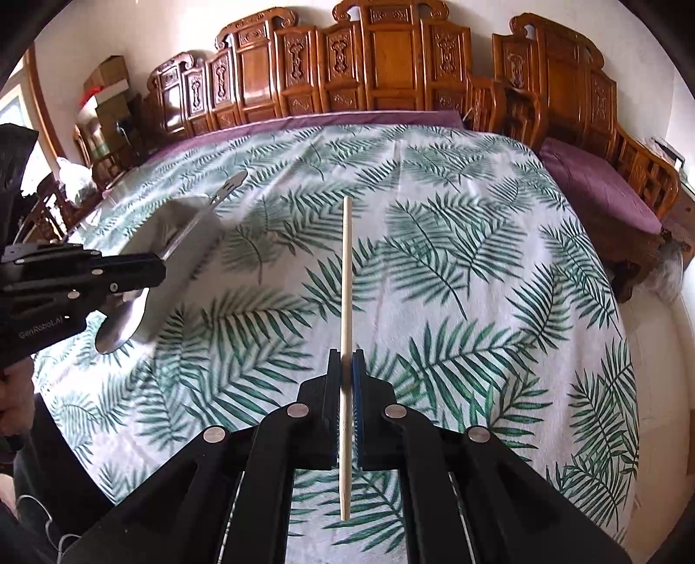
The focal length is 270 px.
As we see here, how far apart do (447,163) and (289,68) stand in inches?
44.65

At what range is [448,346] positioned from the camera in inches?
8.15

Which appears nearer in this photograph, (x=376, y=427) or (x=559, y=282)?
(x=376, y=427)

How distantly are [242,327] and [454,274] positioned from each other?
0.704 feet

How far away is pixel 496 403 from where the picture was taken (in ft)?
0.56

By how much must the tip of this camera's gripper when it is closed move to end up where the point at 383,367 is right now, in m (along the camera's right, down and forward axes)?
(0.028, 0.022, 0.075)

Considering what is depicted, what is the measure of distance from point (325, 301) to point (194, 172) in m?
0.55

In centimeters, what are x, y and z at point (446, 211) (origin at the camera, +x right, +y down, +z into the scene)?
(12.8, -10.3, 31.3)

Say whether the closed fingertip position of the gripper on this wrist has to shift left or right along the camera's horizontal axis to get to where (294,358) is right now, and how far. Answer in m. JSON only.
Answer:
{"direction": "left", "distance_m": 0.044}

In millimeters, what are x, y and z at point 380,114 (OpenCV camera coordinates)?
(145, -743, 930)

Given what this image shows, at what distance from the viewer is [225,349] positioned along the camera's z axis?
9.04 inches

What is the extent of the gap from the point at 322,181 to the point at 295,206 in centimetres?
7.1

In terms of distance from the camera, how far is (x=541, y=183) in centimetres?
35.1

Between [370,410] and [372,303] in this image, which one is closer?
[370,410]

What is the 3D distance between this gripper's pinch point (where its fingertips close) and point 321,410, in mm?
49

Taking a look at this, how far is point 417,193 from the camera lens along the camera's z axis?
1.131 feet

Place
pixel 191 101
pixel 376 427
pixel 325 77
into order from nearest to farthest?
pixel 376 427 → pixel 325 77 → pixel 191 101

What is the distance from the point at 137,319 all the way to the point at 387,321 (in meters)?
0.20

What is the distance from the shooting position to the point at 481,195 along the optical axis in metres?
0.33

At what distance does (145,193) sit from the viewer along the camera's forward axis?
0.54 meters

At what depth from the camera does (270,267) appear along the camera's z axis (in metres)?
0.29

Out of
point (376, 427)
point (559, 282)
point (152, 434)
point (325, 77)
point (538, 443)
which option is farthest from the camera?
point (325, 77)

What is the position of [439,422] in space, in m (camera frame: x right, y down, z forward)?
(0.069, 0.095, 0.171)

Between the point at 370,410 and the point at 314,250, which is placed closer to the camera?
the point at 370,410

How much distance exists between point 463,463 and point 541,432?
0.16 m

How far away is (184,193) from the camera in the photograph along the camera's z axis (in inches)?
18.21

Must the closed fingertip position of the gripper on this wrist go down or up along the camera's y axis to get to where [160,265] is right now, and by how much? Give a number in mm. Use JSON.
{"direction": "up", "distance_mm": 54}
